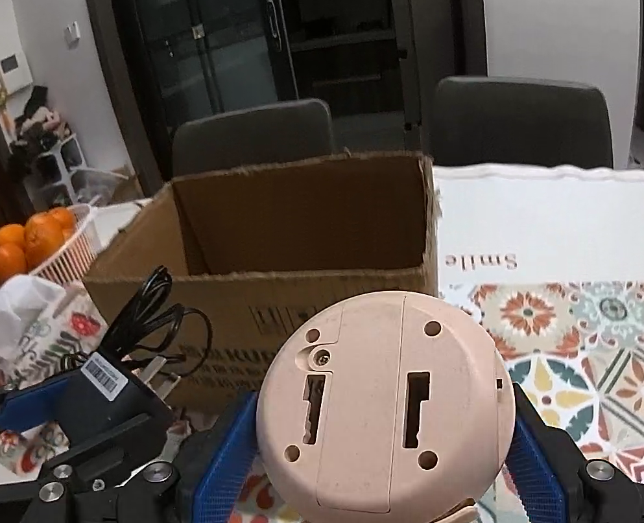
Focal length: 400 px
Query: The spot at pixel (474, 10) or the spot at pixel (195, 336): which one is nearer the camera?
Result: the spot at pixel (195, 336)
Query: Distance to the spot at pixel (436, 118) exceeds distance to the spot at pixel (630, 361) by how much?
Result: approximately 49.0 centimetres
Query: Based on this photo, what's the distance between the spot at pixel (436, 118) and the spot at pixel (306, 224)?
Result: approximately 53.2 centimetres
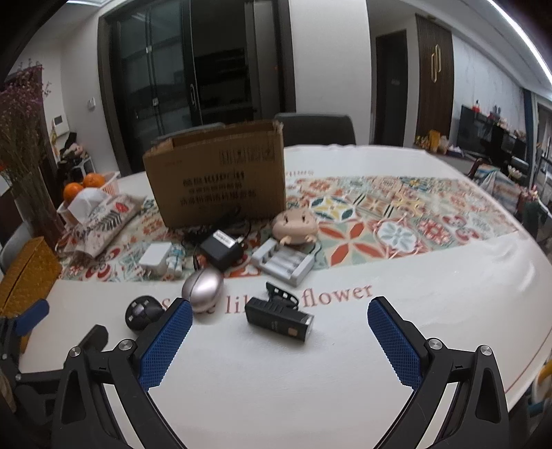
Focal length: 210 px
Query: The spot at pixel (268, 58) or the spot at pixel (169, 400): which one is nearer the camera?
Result: the spot at pixel (169, 400)
Query: Distance to the spot at pixel (118, 124) exceeds distance to the spot at pixel (134, 304) by how much?
Result: approximately 102.8 centimetres
Query: Based on this photo, what's the distance between the spot at pixel (205, 175) and the spot at pixel (268, 58)?
Result: approximately 157.8 centimetres
